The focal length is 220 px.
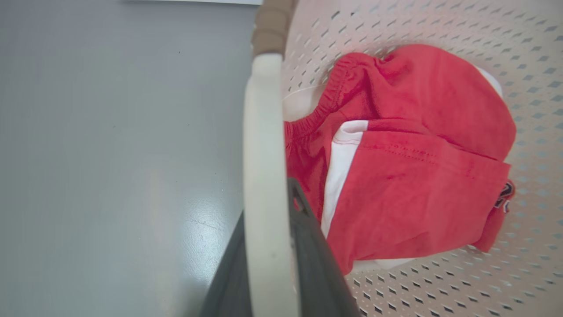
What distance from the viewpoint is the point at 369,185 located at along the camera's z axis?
5.24 inches

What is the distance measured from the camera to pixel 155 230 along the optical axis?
230 millimetres

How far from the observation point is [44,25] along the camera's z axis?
9.15 inches

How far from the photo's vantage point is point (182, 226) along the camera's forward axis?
0.233 meters

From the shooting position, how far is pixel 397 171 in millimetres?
133

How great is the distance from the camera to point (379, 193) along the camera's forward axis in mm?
132
